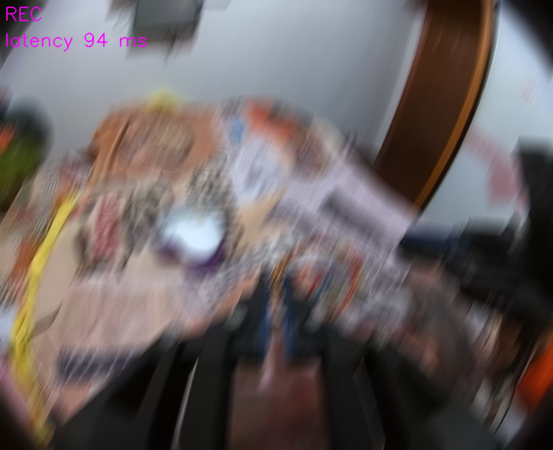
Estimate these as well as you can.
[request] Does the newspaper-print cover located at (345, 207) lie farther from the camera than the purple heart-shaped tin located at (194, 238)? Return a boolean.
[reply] true
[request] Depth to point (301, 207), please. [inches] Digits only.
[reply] 11.6
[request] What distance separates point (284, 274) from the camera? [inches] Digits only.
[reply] 4.8
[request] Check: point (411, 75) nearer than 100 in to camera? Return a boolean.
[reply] true
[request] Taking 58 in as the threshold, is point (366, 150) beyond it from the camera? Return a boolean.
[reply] true
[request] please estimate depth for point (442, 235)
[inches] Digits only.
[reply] 5.4
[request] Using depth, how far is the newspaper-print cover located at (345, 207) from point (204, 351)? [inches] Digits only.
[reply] 12.7
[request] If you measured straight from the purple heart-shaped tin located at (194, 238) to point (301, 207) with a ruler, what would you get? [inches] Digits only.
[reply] 5.9
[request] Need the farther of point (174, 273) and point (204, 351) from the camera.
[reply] point (174, 273)
